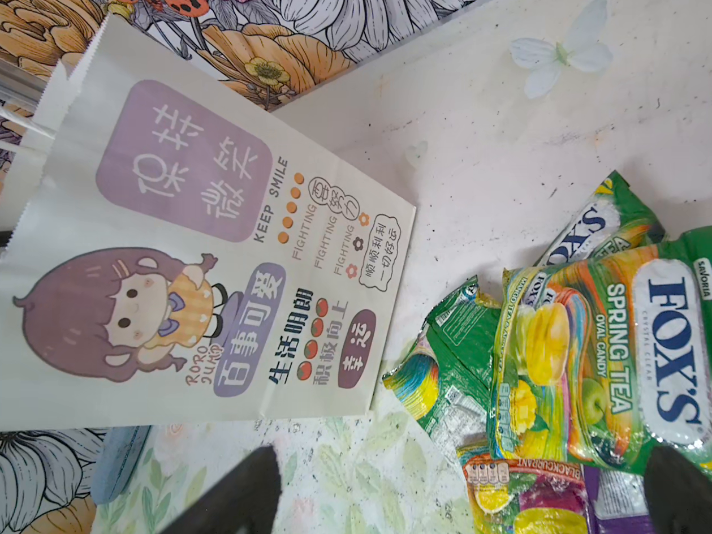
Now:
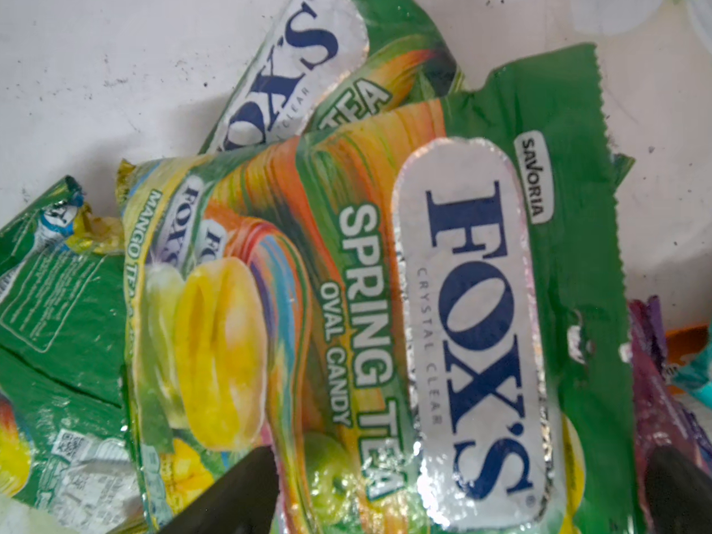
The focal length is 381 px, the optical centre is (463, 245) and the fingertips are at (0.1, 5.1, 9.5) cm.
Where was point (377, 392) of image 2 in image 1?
[620, 362]
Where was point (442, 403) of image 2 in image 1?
[652, 371]
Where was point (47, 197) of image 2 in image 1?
[467, 282]
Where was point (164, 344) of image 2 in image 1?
[521, 337]
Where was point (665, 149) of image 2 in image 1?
out of view
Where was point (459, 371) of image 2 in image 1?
[661, 357]
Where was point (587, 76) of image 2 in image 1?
out of view
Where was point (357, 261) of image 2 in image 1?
[614, 306]
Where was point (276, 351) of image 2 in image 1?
[573, 342]
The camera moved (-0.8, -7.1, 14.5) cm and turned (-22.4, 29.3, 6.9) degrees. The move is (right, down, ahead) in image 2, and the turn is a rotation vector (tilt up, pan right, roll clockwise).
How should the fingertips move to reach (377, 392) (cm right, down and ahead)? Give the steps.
Match in image 1: (620, 362)
Lens distortion: small
Without the rotation = (620, 362) rotated by (22.4, -29.3, -6.9) degrees = (416, 198)
Parallax in y = 198 - 392 = -194 px
Pixels from centre = 198 - 245 = -47 px
Depth = (focal length * move down - pixels from centre * move ahead) / parallax = (381 * (-7.1) - (-47) * 14.5) / (-194) = (-2705.1 - (-681.5)) / (-194) = -2023.6 / (-194) = 10.4 cm
Right of the camera: about -2.4 cm
Down from the camera: about 3.8 cm
From the fingertips = (right, down, depth) - fingertips = (-2.4, 3.8, 10.4) - (0.1, 5.1, 9.5) = (-2.5, -1.3, 0.9) cm
Between the fingers? maybe
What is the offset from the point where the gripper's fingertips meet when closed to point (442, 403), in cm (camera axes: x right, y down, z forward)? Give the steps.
Match in image 1: (652, 371)
Lens distortion: small
Without the rotation = (652, 371) rotated by (22.4, -29.3, -6.9) degrees = (442, 201)
Parallax in y = 201 - 403 = -202 px
Pixels from centre = 201 - 245 = -44 px
Depth = (focal length * move down - pixels from centre * move ahead) / parallax = (381 * (-7.1) - (-44) * 14.5) / (-202) = (-2705.1 - (-638)) / (-202) = -2067.1 / (-202) = 10.2 cm
Right of the camera: about -0.5 cm
Down from the camera: about 3.9 cm
From the fingertips = (right, down, depth) - fingertips = (-0.5, 3.9, 10.2) - (0.1, 5.1, 9.5) = (-0.6, -1.2, 0.7) cm
Between the fingers? maybe
